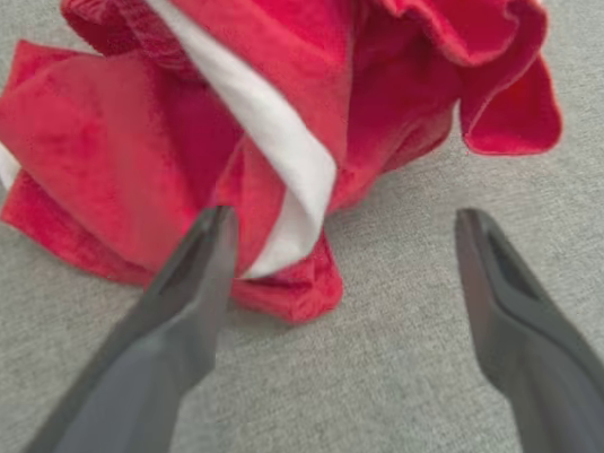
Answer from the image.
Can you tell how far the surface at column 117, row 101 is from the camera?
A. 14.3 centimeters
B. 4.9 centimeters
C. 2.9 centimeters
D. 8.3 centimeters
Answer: A
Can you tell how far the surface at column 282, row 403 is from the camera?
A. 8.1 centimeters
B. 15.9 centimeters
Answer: B
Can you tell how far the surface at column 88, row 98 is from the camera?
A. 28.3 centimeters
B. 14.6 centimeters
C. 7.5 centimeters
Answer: B
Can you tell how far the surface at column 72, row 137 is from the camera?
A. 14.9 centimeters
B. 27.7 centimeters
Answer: A
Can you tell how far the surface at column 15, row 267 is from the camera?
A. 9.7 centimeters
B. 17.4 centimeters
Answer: B
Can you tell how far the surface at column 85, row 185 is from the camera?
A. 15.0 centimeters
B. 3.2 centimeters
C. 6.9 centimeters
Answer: A
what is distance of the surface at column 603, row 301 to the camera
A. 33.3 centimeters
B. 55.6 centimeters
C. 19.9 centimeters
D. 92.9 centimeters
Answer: C
